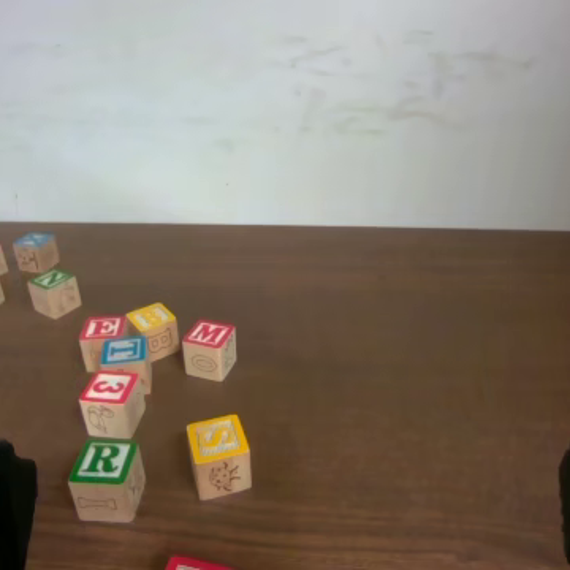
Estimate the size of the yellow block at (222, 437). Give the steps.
True size ≈ 3.0 cm
Opposite edges: (190, 445), (242, 433)
Apparent size = sqrt((242 - 190)^2 + (445 - 433)^2) = 53 px
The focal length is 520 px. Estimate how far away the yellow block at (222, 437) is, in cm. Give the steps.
Depth = focal length * true size / apparent size = 520 * 3.0 / 53 = 29.4 cm
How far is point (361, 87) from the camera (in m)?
0.54
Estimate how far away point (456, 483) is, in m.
0.30
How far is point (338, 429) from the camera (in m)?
0.33
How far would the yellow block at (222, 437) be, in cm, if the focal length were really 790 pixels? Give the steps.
Depth = focal length * true size / apparent size = 790 * 3.0 / 53 = 44.7 cm
